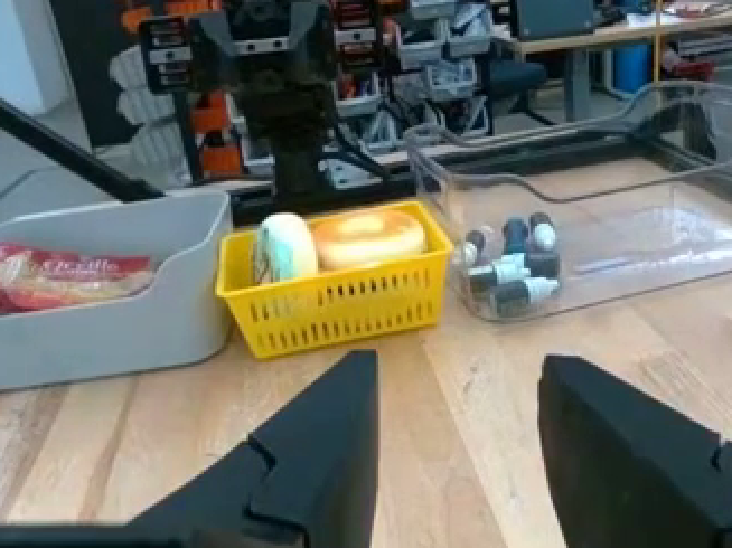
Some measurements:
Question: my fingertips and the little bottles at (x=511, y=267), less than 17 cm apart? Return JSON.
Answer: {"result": false}

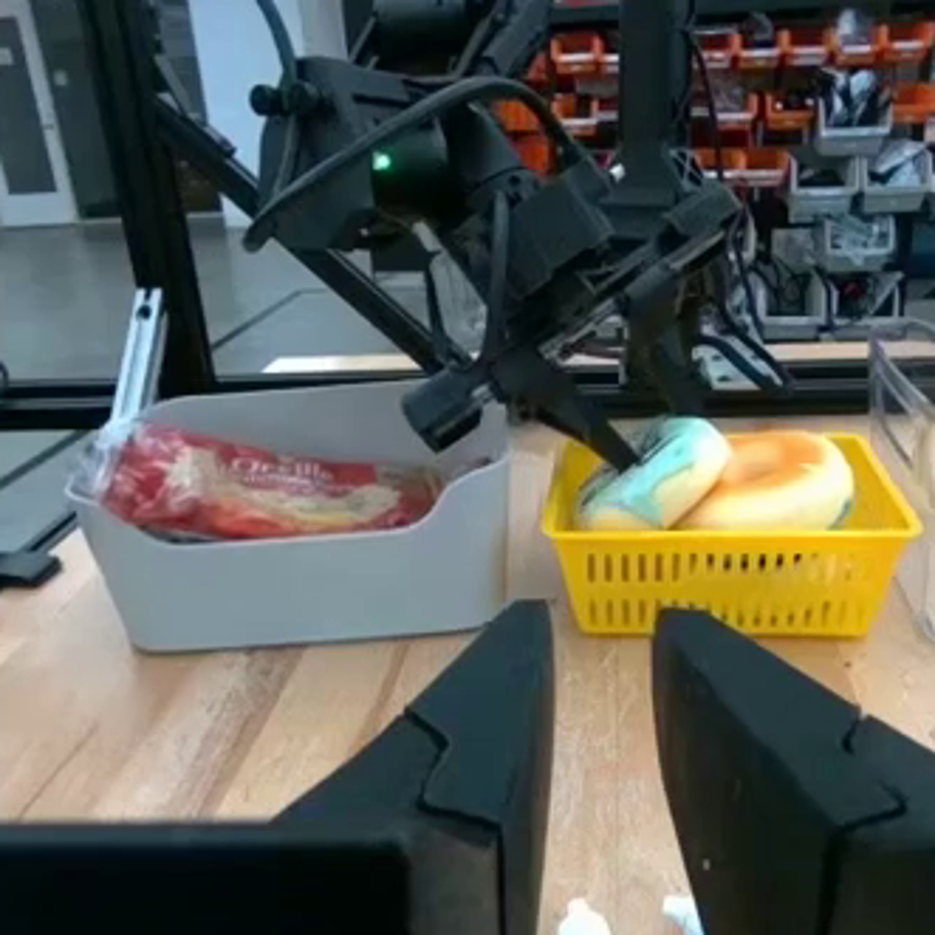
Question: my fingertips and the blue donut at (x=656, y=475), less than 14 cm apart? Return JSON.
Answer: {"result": false}

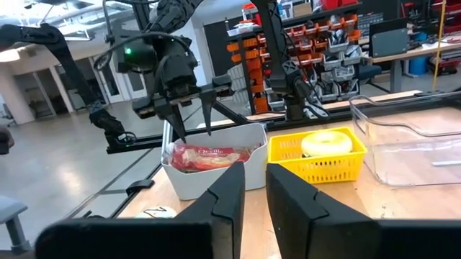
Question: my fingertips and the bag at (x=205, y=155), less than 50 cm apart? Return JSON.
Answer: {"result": true}

